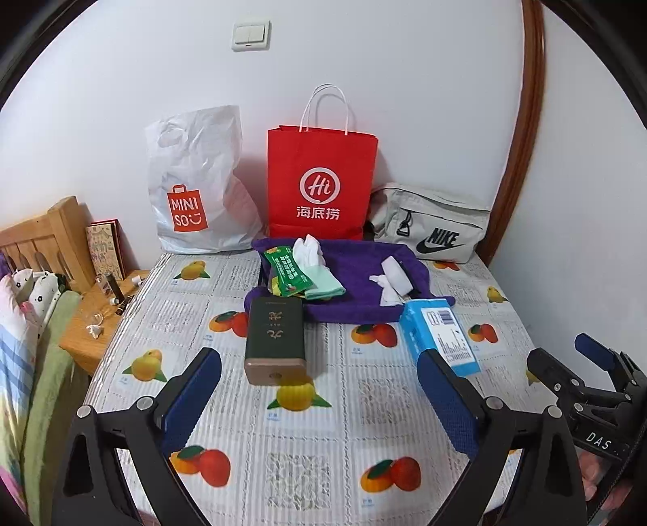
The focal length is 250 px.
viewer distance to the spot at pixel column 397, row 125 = 52.5cm
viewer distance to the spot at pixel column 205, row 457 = 23.3cm
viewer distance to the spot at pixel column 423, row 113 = 49.8cm
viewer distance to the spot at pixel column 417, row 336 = 36.7cm
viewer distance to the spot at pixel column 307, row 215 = 55.2cm
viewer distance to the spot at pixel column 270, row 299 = 37.4cm
